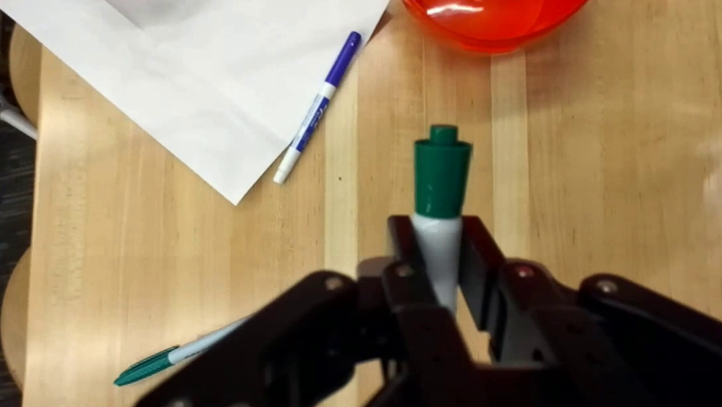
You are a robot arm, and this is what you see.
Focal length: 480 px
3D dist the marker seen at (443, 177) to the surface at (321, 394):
7.4 cm
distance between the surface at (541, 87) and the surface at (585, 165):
6.9 cm
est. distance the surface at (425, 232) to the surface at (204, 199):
29.3 cm
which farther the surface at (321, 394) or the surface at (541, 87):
The surface at (541, 87)
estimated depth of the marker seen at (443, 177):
15.2 cm
